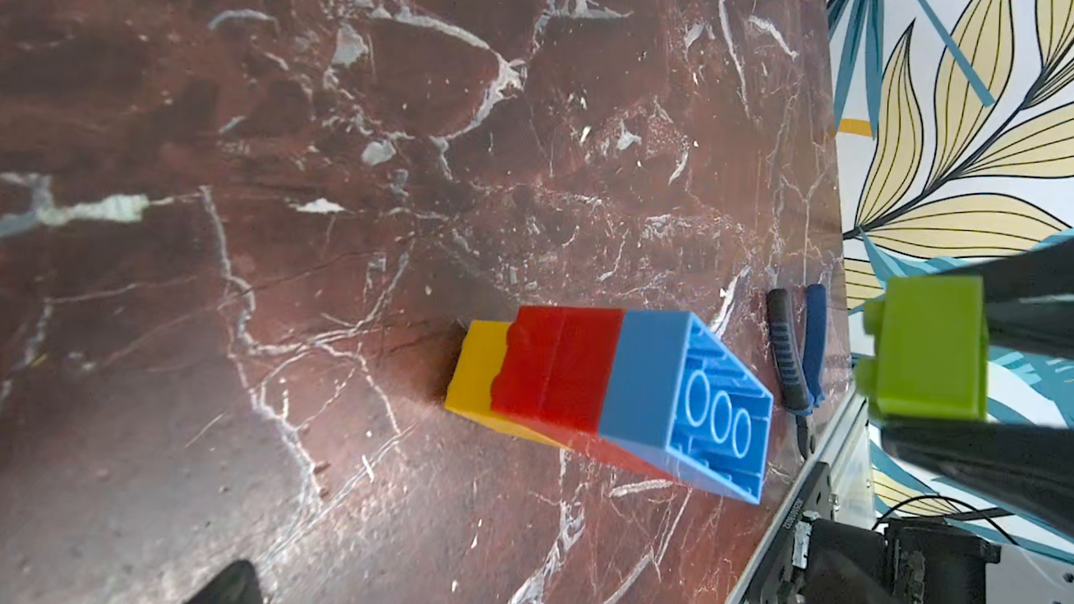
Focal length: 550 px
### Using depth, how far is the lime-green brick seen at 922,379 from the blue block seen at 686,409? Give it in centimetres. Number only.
5.3

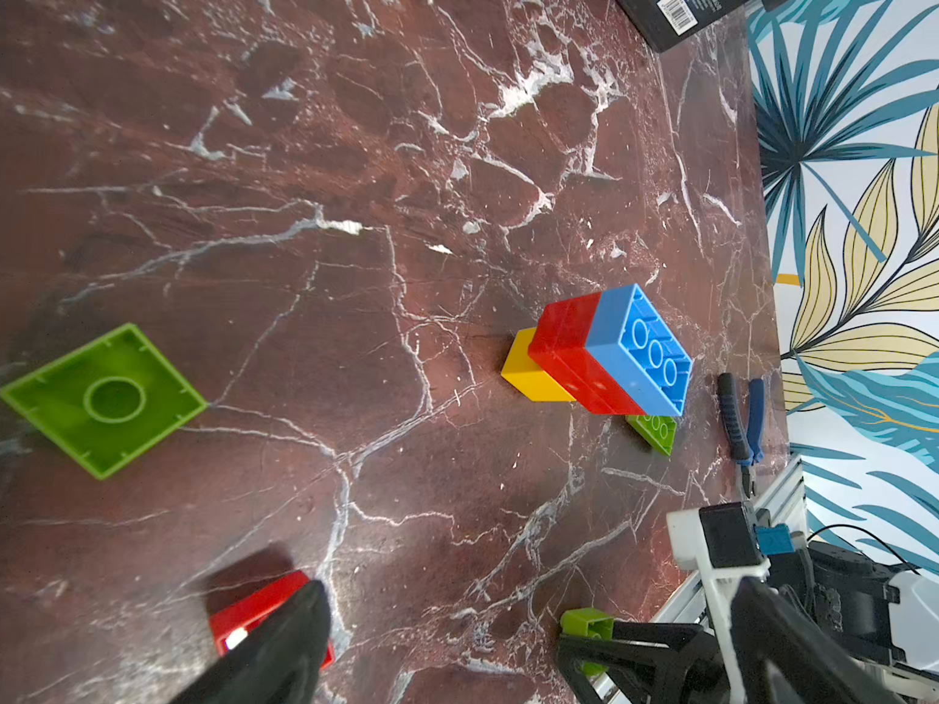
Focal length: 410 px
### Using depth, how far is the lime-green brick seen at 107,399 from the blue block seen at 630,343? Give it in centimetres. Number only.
18.7

